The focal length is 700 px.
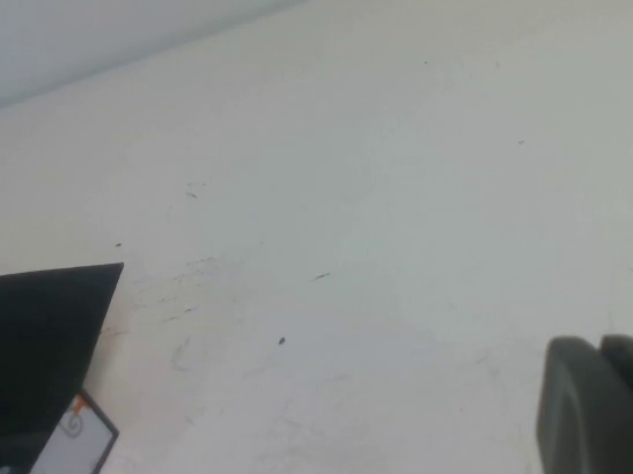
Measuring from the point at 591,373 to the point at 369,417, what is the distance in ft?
0.757

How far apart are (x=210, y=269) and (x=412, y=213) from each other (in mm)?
134

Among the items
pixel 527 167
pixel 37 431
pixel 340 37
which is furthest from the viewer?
pixel 340 37

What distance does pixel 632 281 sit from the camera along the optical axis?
332 mm

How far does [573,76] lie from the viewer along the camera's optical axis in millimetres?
487

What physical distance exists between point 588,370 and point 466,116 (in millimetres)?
411

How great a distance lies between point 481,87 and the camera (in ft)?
1.692

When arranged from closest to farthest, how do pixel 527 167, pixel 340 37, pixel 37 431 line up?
pixel 37 431 → pixel 527 167 → pixel 340 37

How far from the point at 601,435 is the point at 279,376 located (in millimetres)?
286

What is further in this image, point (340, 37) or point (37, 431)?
point (340, 37)

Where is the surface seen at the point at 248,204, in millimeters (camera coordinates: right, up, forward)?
(-48, 23, 498)

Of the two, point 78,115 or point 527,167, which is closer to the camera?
point 527,167

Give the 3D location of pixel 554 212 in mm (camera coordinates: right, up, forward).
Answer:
(132, 14, 387)

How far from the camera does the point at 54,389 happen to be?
1.097 ft

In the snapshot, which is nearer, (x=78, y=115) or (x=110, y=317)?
(x=110, y=317)

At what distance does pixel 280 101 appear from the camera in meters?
0.609

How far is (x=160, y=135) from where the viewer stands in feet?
2.075

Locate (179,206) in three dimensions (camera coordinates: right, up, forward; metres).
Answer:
(-0.101, 0.023, 0.526)

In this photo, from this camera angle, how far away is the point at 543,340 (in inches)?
12.67

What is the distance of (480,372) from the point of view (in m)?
0.319

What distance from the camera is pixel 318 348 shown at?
1.198 ft

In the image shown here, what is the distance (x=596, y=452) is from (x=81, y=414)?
0.306 metres

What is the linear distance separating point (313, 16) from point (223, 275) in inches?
15.50
